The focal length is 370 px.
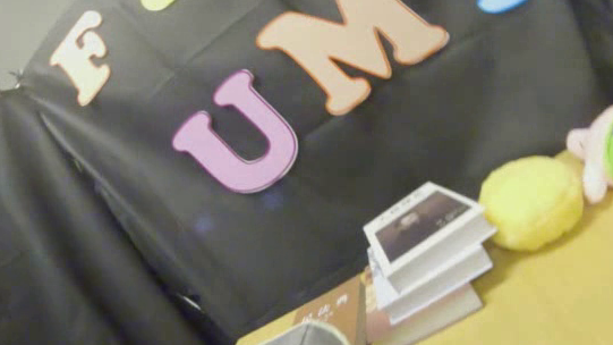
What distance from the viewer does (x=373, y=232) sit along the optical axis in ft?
2.175

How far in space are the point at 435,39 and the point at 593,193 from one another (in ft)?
1.751

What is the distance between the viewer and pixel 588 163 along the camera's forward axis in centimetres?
46.8

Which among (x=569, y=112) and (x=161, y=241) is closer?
(x=569, y=112)

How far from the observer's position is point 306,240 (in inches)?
38.92

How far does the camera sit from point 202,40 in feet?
3.006

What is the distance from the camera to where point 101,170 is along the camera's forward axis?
3.392 ft

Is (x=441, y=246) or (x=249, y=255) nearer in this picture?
(x=441, y=246)

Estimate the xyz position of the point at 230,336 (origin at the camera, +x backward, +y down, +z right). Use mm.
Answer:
(-1053, 587, -245)

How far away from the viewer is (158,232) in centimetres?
104.2

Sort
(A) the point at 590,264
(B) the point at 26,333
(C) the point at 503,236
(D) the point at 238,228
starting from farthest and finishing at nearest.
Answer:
(D) the point at 238,228 → (B) the point at 26,333 → (C) the point at 503,236 → (A) the point at 590,264

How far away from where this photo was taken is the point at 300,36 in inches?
34.00

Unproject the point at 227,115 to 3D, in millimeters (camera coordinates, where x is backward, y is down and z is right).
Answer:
(-961, -180, -202)

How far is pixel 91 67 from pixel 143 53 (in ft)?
0.691

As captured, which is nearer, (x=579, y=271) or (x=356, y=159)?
(x=579, y=271)

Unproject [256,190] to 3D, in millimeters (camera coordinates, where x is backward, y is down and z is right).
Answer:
(-996, 52, -133)

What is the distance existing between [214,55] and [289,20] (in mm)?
215

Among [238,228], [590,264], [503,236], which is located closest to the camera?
[590,264]

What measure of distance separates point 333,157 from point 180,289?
2.148 ft

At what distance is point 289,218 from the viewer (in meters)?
0.988

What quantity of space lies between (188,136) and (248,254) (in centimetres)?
42.4

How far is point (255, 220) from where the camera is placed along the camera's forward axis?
101.2 centimetres

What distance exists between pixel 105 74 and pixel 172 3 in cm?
32.0
